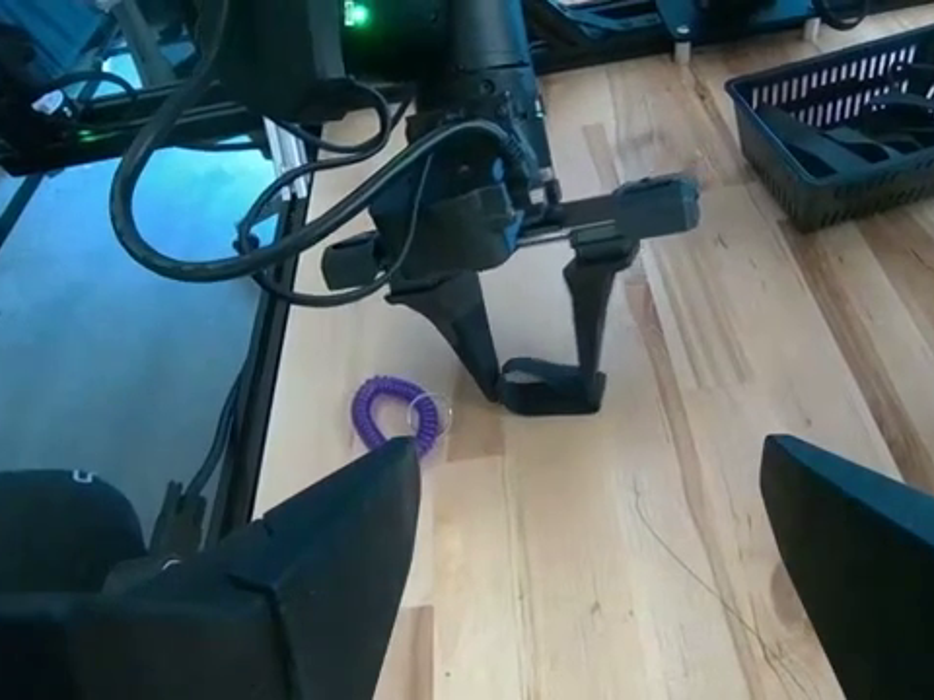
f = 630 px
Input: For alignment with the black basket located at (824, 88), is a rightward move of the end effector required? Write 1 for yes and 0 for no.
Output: 1
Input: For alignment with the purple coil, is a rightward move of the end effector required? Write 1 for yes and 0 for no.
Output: 0
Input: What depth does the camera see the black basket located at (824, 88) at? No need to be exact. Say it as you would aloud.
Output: Forty-two centimetres
